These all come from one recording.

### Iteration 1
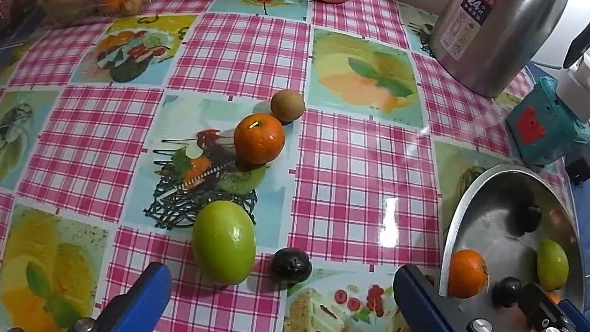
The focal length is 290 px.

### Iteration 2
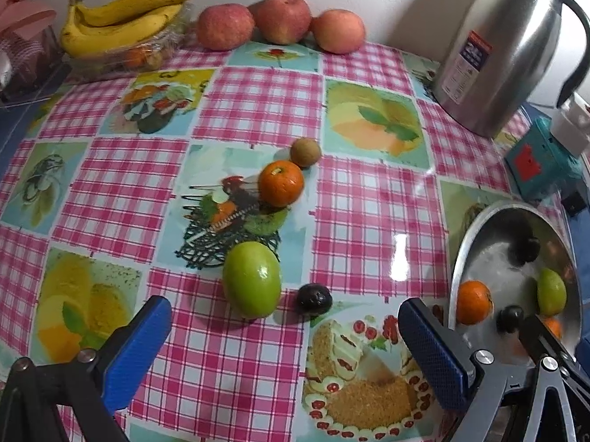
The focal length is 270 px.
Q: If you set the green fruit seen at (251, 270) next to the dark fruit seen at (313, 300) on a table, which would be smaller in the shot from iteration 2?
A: The dark fruit.
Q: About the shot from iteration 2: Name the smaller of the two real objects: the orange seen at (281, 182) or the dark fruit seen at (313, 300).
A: The dark fruit.
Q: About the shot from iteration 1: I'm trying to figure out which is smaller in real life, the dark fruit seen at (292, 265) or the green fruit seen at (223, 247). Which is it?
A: The dark fruit.
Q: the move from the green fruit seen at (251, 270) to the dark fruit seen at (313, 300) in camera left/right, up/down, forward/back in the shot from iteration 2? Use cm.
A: Right: 3.9 cm / down: 2.2 cm / forward: 0.8 cm.
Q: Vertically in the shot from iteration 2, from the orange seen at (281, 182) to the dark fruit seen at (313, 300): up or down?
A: Down.
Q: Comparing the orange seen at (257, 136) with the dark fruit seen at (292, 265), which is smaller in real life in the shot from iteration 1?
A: The dark fruit.
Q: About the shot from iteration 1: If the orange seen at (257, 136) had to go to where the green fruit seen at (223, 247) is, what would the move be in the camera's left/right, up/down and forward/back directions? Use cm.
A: Left: 1.6 cm / down: 6.6 cm / back: 3.6 cm.
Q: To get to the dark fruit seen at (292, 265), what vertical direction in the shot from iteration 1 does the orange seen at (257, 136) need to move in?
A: Down.
